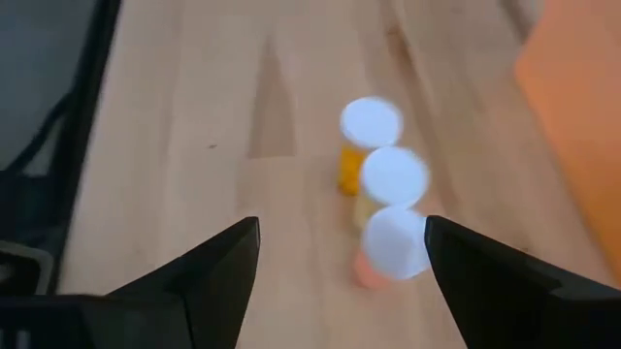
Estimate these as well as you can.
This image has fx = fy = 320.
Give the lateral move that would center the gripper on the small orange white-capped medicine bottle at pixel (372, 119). right by 1.3 cm
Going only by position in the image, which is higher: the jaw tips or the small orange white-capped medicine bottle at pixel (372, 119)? the small orange white-capped medicine bottle at pixel (372, 119)
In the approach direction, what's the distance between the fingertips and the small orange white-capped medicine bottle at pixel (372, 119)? about 3.8 cm
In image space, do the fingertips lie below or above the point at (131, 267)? above
